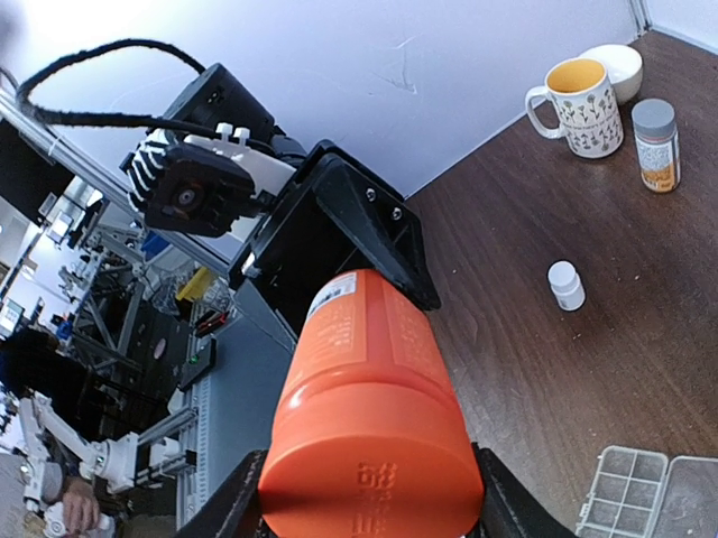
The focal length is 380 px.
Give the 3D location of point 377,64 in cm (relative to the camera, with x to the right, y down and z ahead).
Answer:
(2.1, -32.9, 56.1)

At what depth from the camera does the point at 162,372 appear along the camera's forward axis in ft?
8.945

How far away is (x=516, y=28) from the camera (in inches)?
21.33

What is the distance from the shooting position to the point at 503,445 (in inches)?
13.81

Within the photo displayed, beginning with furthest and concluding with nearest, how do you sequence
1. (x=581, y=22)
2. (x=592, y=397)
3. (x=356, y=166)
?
1. (x=581, y=22)
2. (x=592, y=397)
3. (x=356, y=166)

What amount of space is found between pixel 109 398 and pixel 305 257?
342.4 cm

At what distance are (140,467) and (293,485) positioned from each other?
3.204 feet

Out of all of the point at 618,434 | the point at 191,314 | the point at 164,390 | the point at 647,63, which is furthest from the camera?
the point at 164,390

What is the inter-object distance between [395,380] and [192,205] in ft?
0.378

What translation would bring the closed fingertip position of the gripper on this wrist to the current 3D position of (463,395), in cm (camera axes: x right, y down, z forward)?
(11.3, 9.4, 32.0)

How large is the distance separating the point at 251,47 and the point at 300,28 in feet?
0.262

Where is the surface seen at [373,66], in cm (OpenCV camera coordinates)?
(1.4, -32.6, 56.3)

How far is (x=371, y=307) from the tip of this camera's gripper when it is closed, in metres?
0.051

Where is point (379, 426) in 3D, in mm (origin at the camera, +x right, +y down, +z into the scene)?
(3, 30, 68)

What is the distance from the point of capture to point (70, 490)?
565mm

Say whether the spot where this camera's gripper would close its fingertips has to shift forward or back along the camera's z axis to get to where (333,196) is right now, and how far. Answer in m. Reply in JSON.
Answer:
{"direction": "forward", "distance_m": 0.077}

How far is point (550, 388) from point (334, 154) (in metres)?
0.325

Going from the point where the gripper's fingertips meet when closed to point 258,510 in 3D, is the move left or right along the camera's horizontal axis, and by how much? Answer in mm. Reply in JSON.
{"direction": "left", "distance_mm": 27}

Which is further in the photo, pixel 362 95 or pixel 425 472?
pixel 362 95

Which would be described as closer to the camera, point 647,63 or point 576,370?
point 576,370

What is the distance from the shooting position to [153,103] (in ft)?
1.715

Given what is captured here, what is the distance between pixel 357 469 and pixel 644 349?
0.371 m

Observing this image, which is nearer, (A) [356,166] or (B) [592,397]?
(A) [356,166]

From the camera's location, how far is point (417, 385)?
84 mm

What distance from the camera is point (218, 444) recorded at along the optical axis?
2.075 feet

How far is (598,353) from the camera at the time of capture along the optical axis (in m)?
0.336

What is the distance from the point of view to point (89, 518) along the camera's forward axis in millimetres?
551
